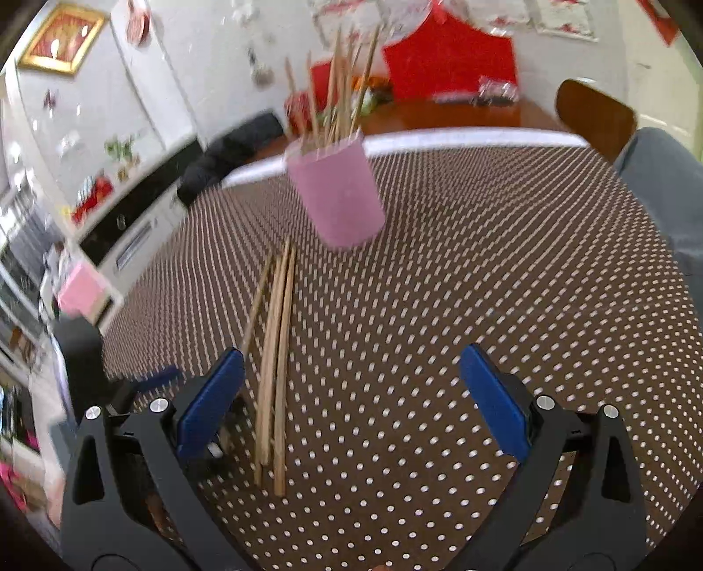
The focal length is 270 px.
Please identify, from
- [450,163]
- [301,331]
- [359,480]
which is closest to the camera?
[359,480]

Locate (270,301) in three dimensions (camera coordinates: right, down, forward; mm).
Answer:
(-82, 29, 261)

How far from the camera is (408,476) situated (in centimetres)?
12.8

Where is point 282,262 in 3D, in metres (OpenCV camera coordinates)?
(-0.080, -0.010, 0.304)

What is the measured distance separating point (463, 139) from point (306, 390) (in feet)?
1.495

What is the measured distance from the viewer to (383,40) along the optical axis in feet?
2.356

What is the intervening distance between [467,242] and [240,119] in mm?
1302

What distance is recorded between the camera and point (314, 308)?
24.9 centimetres

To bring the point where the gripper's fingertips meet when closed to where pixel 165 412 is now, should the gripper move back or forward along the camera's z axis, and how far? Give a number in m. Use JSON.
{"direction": "back", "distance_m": 0.069}

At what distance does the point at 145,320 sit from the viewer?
321 millimetres

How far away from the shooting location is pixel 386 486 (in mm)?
128

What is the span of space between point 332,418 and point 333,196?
0.192 metres

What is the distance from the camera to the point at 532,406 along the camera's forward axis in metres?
0.063

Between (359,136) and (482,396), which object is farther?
(359,136)

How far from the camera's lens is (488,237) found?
0.801 ft

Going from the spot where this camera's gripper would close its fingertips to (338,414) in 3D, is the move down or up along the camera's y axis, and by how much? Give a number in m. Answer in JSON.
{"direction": "down", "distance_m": 0.065}

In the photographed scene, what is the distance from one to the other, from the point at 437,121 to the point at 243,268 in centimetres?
50.6

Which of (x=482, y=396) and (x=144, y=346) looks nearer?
(x=482, y=396)

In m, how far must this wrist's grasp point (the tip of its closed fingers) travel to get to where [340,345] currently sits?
0.088

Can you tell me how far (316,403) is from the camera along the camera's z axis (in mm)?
186

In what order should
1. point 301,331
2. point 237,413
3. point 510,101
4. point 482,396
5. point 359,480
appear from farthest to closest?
point 510,101
point 301,331
point 237,413
point 359,480
point 482,396

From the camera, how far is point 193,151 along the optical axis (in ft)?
3.888

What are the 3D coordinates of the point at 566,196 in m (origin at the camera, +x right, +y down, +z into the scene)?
(0.261, -0.091, 0.247)

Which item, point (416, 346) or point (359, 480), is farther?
point (416, 346)

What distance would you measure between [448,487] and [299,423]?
0.374 feet

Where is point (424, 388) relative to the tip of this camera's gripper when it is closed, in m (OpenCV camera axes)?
(0.048, 0.044, 0.040)

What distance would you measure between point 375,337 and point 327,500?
0.130 metres
